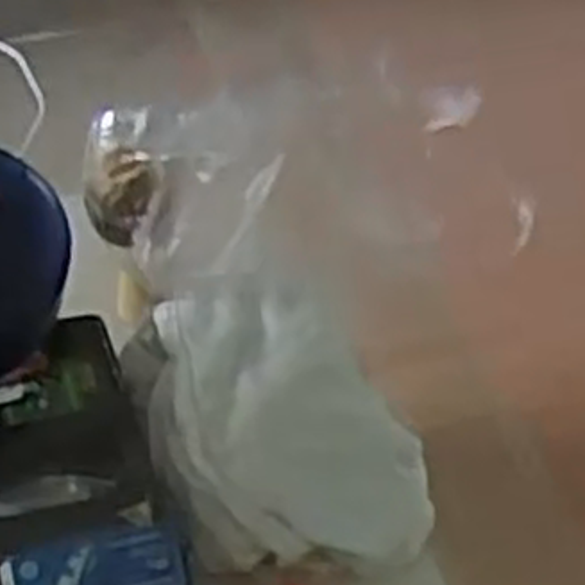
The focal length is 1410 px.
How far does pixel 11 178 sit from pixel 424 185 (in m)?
0.27

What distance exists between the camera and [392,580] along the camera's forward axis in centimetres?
95.3

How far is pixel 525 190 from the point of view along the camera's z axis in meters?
1.36

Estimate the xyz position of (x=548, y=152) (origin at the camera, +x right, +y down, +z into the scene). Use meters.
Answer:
(0.246, -0.135, 1.386)

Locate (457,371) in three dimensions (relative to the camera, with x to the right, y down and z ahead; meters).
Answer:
(0.156, 0.075, 1.374)

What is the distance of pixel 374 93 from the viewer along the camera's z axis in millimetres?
924

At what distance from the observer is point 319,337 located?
104.8 cm

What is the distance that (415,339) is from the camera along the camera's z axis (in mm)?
1368

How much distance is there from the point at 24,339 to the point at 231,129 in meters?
0.19

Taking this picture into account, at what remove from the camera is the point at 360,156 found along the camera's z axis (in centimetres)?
90.9

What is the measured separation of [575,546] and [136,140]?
63.3cm

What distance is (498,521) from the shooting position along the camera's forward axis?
1.29 metres

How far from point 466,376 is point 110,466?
0.53 meters

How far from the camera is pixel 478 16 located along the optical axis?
186.9 centimetres

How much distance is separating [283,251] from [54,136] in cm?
113.9

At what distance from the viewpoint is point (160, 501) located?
92.4 centimetres

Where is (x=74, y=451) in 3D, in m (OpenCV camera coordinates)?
(-0.146, 0.107, 0.936)
